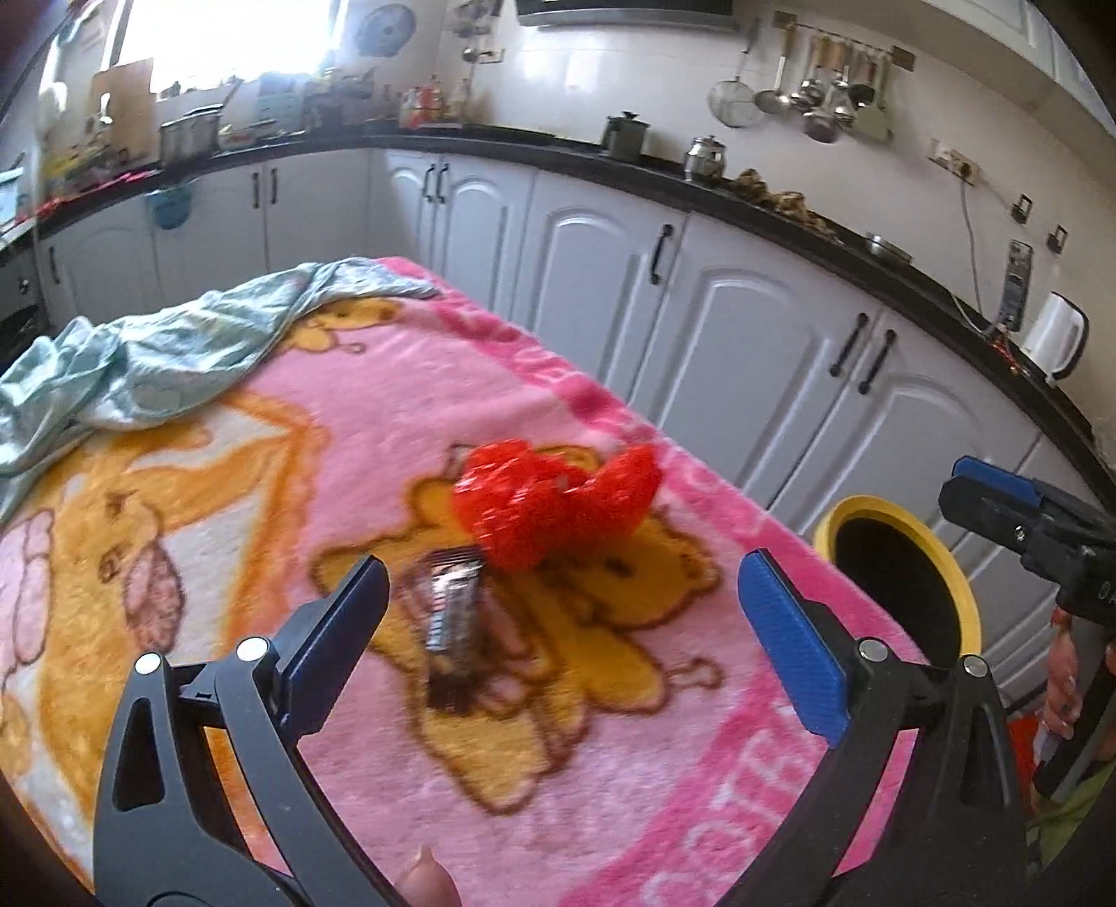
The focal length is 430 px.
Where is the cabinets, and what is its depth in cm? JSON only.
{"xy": [607, 259], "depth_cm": 85.4}
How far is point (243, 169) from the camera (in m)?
0.874
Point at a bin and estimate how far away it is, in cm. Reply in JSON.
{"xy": [900, 587], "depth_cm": 41.4}
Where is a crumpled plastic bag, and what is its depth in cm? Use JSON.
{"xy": [552, 506], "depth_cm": 21.0}
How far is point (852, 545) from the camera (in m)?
0.439
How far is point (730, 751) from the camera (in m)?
0.160
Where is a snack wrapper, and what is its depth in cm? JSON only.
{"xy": [450, 615], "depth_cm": 18.5}
